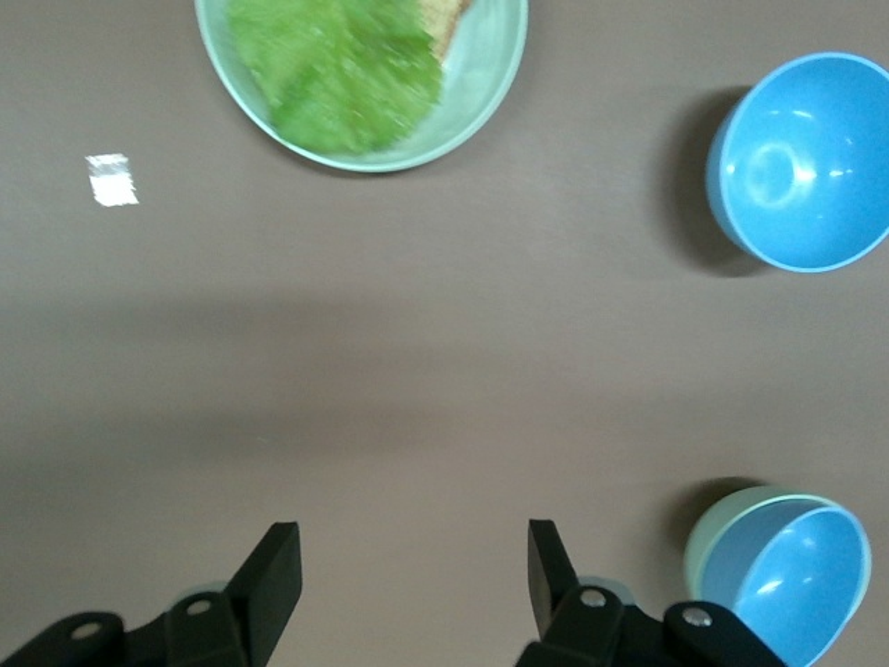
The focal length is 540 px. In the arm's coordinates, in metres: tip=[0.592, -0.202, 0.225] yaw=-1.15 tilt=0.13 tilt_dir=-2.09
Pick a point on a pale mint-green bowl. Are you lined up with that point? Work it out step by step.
Pale mint-green bowl: at (709, 535)
Spot straight below the gripper: (409, 363)
Error right in the image ≈ 0.214 m
Error up in the image ≈ -0.127 m
Image right, in the arm's axes = (cos(yaw), sin(yaw)) = (cos(-1.15), sin(-1.15)) = (0.408, -0.913)
Image up, in the arm's axes = (-sin(yaw), cos(yaw)) = (0.913, 0.408)
Move = error right × image right + error up × image up = 0.214 × (0.408, -0.913) + (-0.127) × (0.913, 0.408) = (-0.029, -0.247) m
Goal = tip + move = (0.592, -0.202) + (-0.029, -0.247) = (0.563, -0.449) m
Distance to move = √((-0.029)² + (-0.247)²) = 0.249 m
Lined up (within 0.02 m)? 0.249 ≥ 0.02, so no
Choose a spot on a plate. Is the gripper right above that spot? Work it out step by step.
Plate: at (492, 86)
Spot straight below the gripper: (409, 363)
Error right in the image ≈ 0.060 m
Error up in the image ≈ 0.185 m
Image right, in the arm's axes = (cos(yaw), sin(yaw)) = (cos(-1.15), sin(-1.15)) = (0.408, -0.913)
Image up, in the arm's axes = (-sin(yaw), cos(yaw)) = (0.913, 0.408)
Move = error right × image right + error up × image up = 0.060 × (0.408, -0.913) + 0.185 × (0.913, 0.408) = (0.193, 0.021) m
Goal = tip + move = (0.592, -0.202) + (0.193, 0.021) = (0.785, -0.181) m
Distance to move = √(0.193² + 0.021²) = 0.194 m
Lined up (within 0.02 m)? 0.194 ≥ 0.02, so no
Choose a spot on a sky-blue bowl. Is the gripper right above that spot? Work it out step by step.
Sky-blue bowl: at (782, 577)
Spot straight below the gripper: (409, 363)
Error right in the image ≈ 0.284 m
Error up in the image ≈ -0.175 m
Image right, in the arm's axes = (cos(yaw), sin(yaw)) = (cos(-1.15), sin(-1.15)) = (0.408, -0.913)
Image up, in the arm's axes = (-sin(yaw), cos(yaw)) = (0.913, 0.408)
Move = error right × image right + error up × image up = 0.284 × (0.408, -0.913) + (-0.175) × (0.913, 0.408) = (-0.044, -0.331) m
Goal = tip + move = (0.592, -0.202) + (-0.044, -0.331) = (0.548, -0.533) m
Distance to move = √((-0.044)² + (-0.331)²) = 0.334 m
Lined up (within 0.02 m)? 0.334 ≥ 0.02, so no
